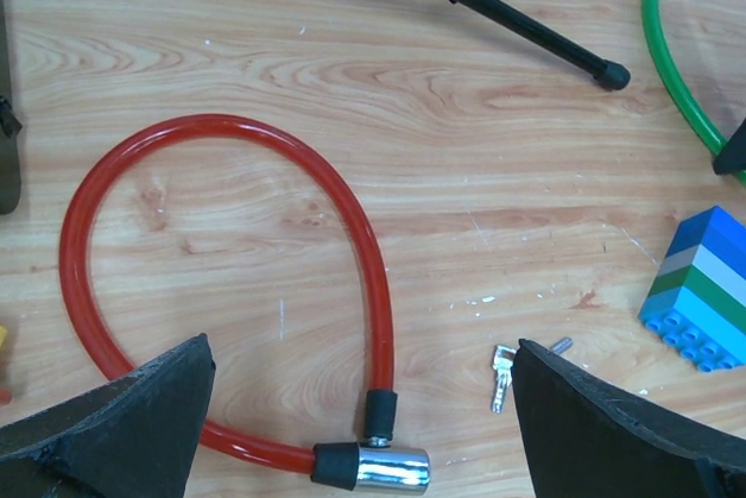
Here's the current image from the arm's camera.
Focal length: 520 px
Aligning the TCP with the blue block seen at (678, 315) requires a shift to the right.
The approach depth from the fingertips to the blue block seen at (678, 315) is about 0.116m.
